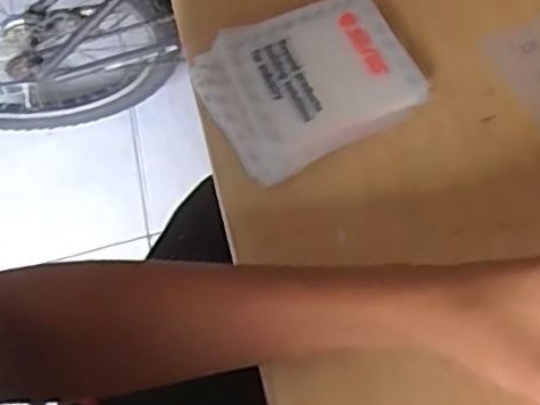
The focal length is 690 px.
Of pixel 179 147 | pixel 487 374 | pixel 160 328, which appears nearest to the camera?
pixel 487 374

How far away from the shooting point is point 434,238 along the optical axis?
416 mm

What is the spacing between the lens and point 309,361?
1.279 ft

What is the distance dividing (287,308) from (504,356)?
0.337 feet

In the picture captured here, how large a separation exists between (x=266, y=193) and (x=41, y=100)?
39.24 inches

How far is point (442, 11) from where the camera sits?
48.4 centimetres

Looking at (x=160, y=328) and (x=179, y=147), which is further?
(x=179, y=147)

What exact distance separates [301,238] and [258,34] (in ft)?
0.468

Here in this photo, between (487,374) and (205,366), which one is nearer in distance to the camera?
(487,374)

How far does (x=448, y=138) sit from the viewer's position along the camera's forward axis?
1.436 feet

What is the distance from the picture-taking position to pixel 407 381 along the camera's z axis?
38.2 cm

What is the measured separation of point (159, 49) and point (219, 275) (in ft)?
2.652

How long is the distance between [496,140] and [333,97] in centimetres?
10.9

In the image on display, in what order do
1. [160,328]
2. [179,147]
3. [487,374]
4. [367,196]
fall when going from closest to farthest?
[487,374] < [160,328] < [367,196] < [179,147]

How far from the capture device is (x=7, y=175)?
1.382 meters

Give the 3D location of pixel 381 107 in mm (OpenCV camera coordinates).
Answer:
(72, -62, 440)

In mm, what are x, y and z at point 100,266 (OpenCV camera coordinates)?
(-91, 32, 389)

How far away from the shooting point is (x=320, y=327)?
13.75 inches

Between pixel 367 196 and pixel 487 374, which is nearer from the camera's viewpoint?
pixel 487 374

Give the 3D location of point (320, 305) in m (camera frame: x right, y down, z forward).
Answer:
(0.025, 0.048, 0.347)

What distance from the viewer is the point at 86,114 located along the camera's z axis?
1343mm

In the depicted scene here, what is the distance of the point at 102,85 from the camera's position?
1.302 metres

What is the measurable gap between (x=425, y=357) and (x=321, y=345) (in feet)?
0.215
